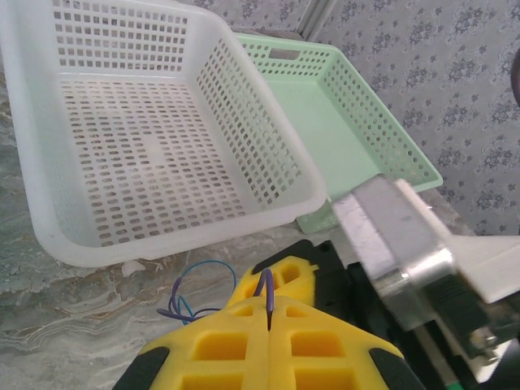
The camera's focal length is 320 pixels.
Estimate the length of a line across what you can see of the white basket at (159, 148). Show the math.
Physical span: about 26.4 cm
Edge pixels: (16, 139), (272, 96)
Span in pixels = sqrt((272 - 16)^2 + (139 - 96)^2) = 260 px
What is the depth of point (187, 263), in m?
0.346
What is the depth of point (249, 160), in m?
0.418
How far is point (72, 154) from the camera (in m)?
0.355
